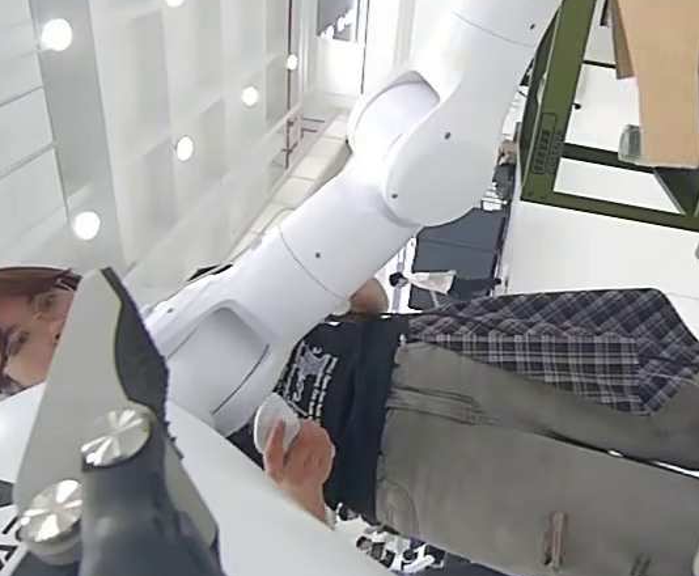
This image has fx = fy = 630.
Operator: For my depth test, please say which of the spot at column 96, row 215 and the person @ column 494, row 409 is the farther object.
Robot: The spot at column 96, row 215.
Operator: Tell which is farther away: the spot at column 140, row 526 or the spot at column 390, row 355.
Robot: The spot at column 390, row 355.
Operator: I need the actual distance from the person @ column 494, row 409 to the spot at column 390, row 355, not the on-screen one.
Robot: 16.5 centimetres.
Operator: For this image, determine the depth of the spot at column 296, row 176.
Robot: 761.9 centimetres.
